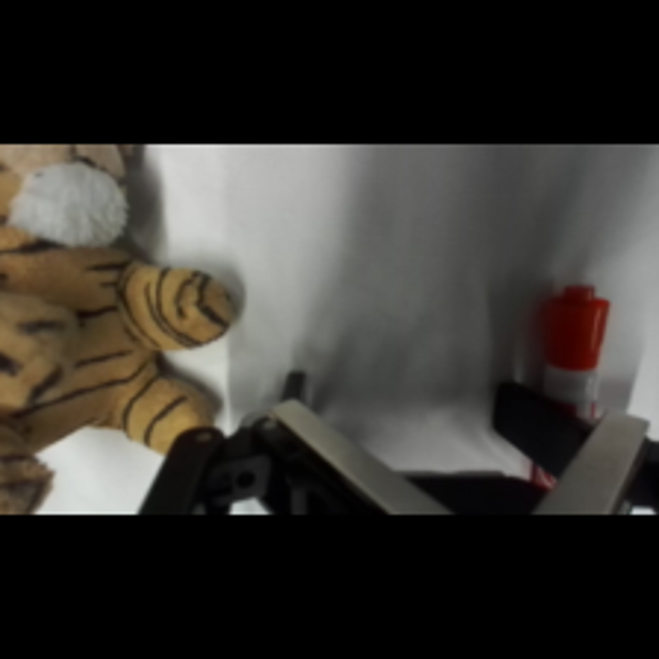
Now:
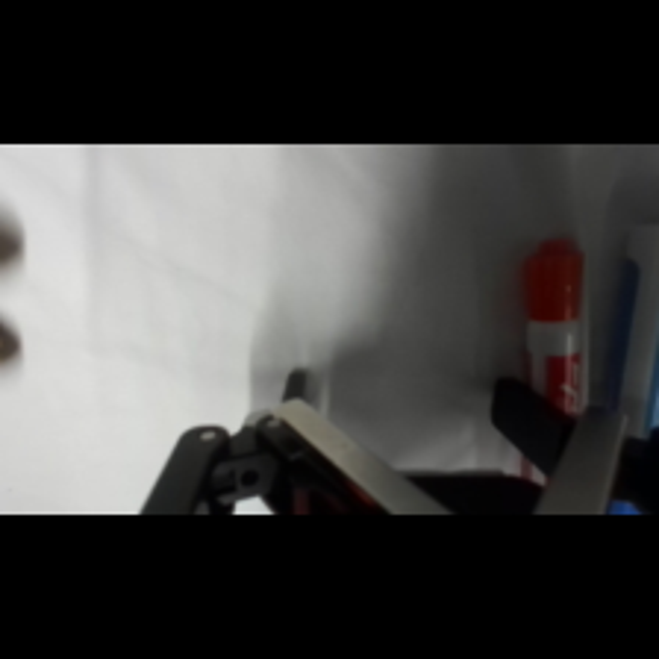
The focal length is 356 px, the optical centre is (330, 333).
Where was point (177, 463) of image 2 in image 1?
on the gripper
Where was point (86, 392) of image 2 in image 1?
hidden
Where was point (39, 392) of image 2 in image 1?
hidden
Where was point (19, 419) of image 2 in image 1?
hidden
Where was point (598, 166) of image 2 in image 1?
out of view
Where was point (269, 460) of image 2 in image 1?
on the gripper
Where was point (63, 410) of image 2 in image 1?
hidden
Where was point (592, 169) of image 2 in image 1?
out of view
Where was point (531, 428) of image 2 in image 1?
on the gripper
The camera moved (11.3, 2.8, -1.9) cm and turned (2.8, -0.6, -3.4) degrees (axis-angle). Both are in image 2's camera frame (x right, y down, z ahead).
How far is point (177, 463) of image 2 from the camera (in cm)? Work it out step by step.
Same point in image 1: it moves with the camera, so can't triangulate
Estimated depth ≈ 9.0 cm
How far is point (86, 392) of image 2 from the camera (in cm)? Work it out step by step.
Same point in image 1: hidden, so can't triangulate
Estimated depth ≈ 17.8 cm
